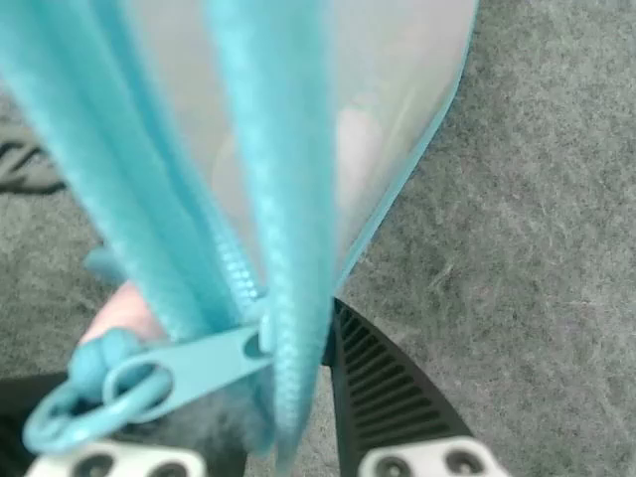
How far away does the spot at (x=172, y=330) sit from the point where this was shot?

8.9 centimeters.

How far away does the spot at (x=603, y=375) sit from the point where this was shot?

23.7 centimeters.

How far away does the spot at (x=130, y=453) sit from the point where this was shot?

7.0 centimeters.

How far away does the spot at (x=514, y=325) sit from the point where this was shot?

23.4 centimeters.

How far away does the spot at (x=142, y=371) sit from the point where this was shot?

7.9 centimeters.

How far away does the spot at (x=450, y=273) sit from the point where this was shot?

23.1 centimeters.

